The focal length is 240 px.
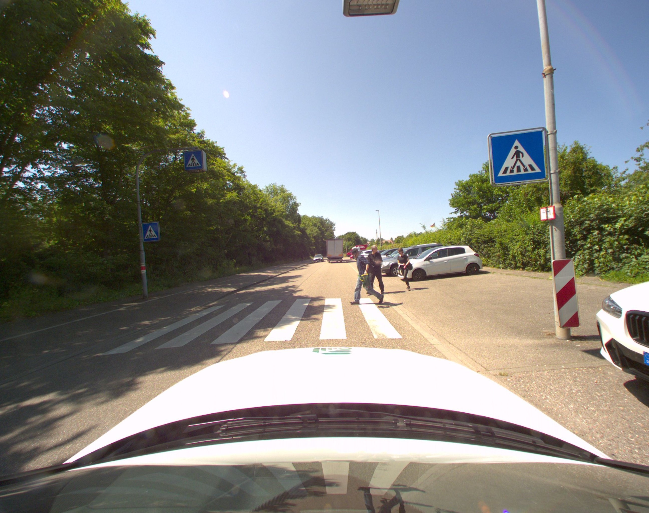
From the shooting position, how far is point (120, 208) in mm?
11361

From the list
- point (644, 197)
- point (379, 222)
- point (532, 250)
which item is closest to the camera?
point (644, 197)

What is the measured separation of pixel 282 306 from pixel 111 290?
9.15 metres

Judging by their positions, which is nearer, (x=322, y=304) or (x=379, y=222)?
(x=322, y=304)

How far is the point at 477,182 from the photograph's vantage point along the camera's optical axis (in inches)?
162

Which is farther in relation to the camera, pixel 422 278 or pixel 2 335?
pixel 422 278

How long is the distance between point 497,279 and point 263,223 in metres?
40.1

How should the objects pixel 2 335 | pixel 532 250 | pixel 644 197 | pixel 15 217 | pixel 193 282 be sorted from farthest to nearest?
pixel 193 282
pixel 532 250
pixel 15 217
pixel 644 197
pixel 2 335

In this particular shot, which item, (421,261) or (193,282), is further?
(193,282)

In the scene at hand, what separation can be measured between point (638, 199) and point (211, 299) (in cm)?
1441

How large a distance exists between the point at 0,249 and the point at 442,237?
23.1 metres

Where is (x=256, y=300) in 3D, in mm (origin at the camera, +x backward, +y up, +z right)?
(-8857, -1638, -2647)

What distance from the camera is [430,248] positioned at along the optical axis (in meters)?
12.3

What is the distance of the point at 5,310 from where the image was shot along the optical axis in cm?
777

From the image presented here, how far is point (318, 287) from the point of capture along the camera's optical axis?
11.1 m

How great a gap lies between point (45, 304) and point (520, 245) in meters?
18.2

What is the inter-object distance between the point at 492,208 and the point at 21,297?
29048mm

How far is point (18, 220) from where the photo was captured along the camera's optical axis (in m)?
7.37

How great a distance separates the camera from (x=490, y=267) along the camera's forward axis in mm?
13078

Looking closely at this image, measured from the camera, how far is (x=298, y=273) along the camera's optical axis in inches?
825

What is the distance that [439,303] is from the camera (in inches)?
267

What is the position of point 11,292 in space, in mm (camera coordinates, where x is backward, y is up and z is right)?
(-9124, -1391, -11928)

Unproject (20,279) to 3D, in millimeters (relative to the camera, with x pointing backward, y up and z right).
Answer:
(-9318, -932, -11843)
